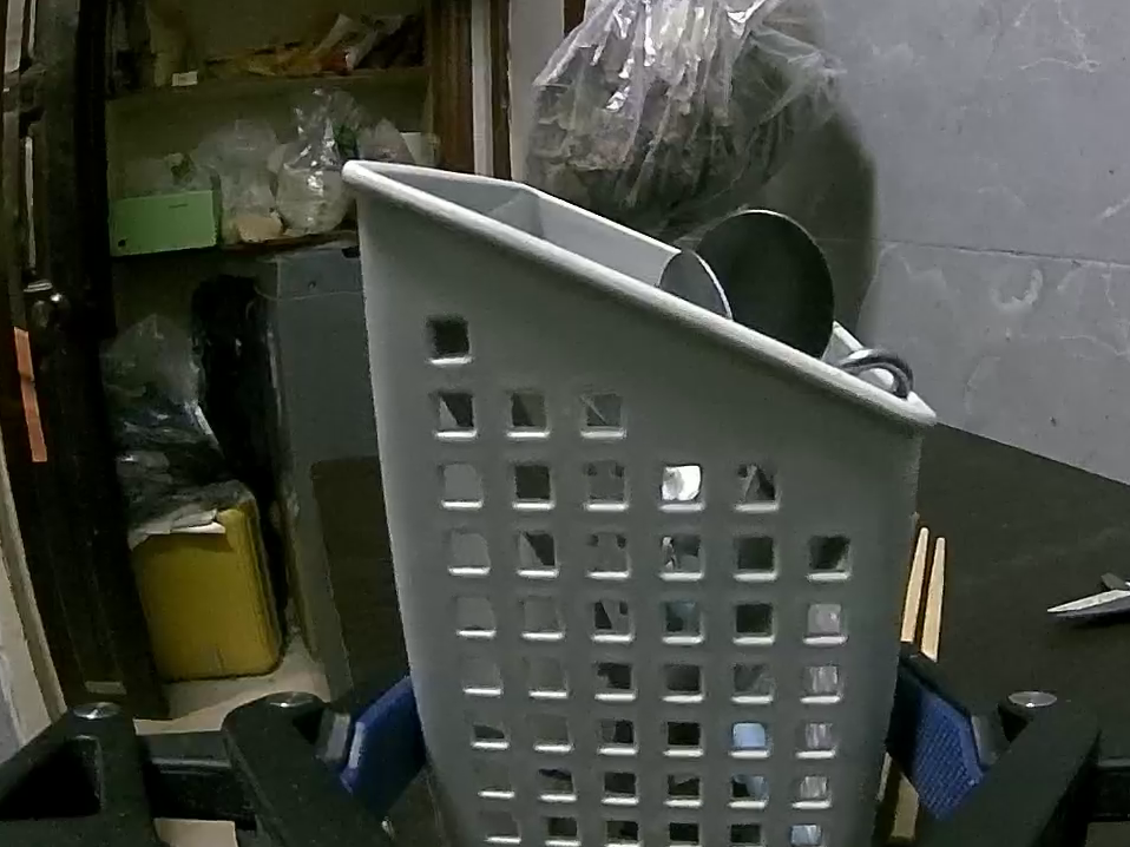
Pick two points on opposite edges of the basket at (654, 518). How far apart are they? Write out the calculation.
True size ≈ 6.0 cm
Edges: (389, 525), (906, 558)
Size in pixels = √((906 − 389)² + (558 − 525)²) = 518 px
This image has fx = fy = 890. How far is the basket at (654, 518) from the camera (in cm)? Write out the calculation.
Depth = focal length × true size ÷ size in pixels = 890 × 6.0 ÷ 518 = 10.3 cm
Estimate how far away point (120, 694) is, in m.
1.444
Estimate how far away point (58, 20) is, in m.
1.158
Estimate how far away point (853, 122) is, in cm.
74.9
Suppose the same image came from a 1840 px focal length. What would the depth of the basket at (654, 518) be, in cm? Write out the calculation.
Depth = focal length × true size ÷ size in pixels = 1840 × 6.0 ÷ 518 = 21.3 cm
